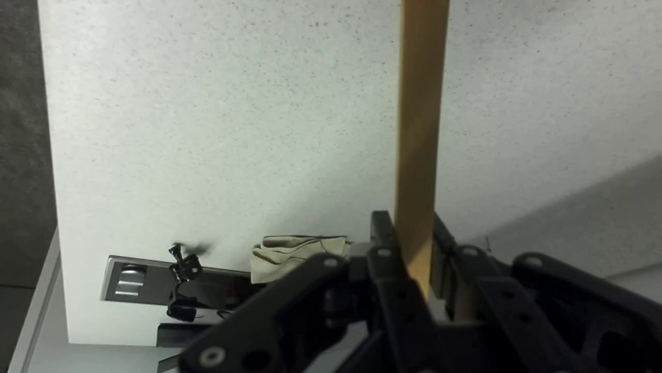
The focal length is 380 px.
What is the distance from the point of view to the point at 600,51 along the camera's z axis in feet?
0.985

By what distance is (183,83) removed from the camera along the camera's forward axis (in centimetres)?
31.6

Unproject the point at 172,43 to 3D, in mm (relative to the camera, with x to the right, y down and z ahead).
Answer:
(-119, -107, 283)

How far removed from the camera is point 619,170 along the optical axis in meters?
0.446

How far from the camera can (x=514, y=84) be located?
330 millimetres

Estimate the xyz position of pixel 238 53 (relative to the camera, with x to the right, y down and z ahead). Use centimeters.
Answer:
(-7.2, -10.3, 29.3)

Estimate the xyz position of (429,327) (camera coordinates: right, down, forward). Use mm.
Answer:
(22, 32, 86)

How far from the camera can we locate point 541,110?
1.175 feet

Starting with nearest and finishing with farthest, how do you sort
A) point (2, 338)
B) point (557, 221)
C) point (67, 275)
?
point (557, 221) < point (67, 275) < point (2, 338)

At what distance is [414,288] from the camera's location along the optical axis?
101mm

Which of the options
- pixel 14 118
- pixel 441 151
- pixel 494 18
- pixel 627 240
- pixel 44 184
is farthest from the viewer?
pixel 44 184

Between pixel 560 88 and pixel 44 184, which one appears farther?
pixel 44 184

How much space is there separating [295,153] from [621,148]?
1.166ft

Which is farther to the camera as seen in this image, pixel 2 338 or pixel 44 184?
pixel 2 338

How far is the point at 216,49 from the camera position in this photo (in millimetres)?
288

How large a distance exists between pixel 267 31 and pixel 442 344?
10.05 inches

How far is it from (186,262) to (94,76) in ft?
1.209

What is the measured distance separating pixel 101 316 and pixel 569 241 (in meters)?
1.084

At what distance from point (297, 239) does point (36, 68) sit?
4.840ft

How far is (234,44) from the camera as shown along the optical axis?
0.285 metres

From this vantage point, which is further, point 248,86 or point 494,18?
point 248,86

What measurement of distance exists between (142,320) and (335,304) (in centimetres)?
113.3

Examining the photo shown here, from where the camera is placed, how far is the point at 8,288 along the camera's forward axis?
137.14 inches
